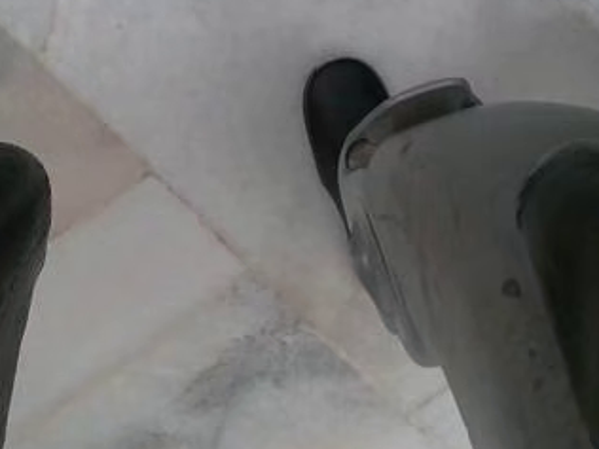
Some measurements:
The camera is separated from the point at (383, 362) by 25 inches.
The picture puts the point at (241, 0) at a depth of 22 inches.
Of the two, the point at (584, 376) and the point at (120, 275), the one nearest the camera is the point at (584, 376).
The point at (241, 0) and the point at (304, 324) are 10 inches apart.
From where the picture was taken, the point at (304, 324) is about 25 inches away.
Measured point to point, the point at (190, 395) and the point at (141, 277) are 4 inches apart.
